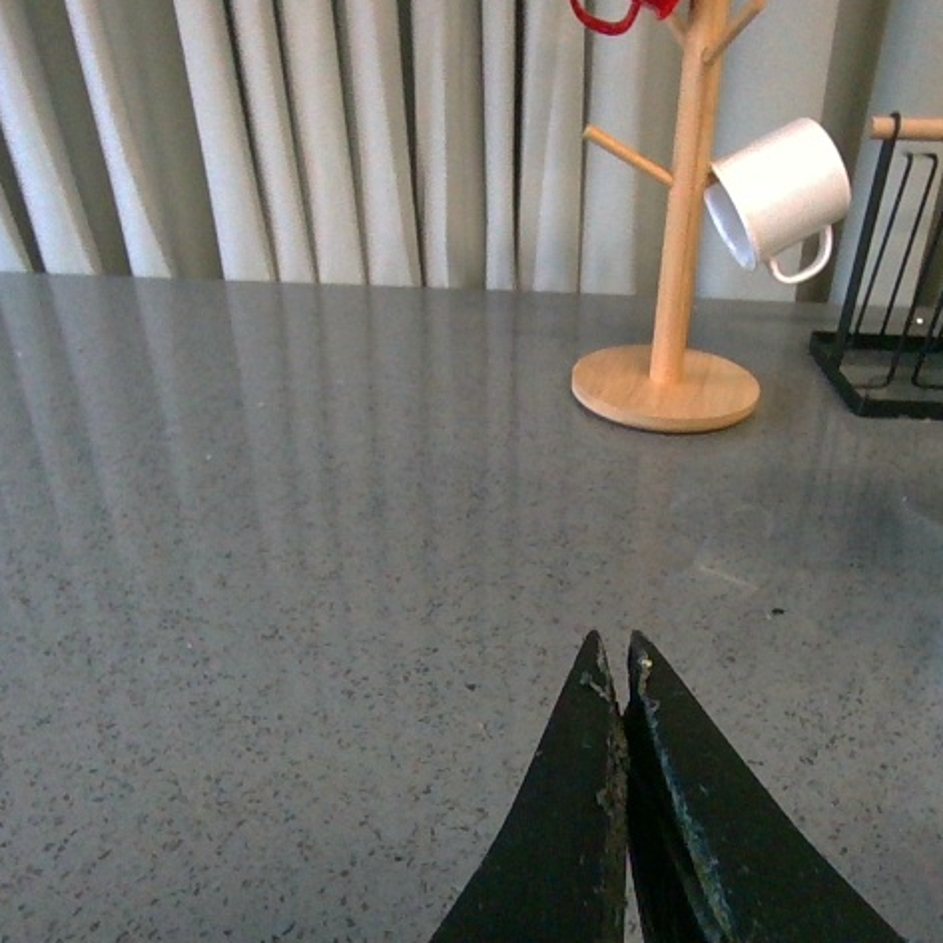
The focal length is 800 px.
Compared with 210 mm, is the small plain white cup narrower?

Yes.

Without touching the camera, which way should the small plain white cup be moved sideways so that it's centred horizontally in the frame?

left

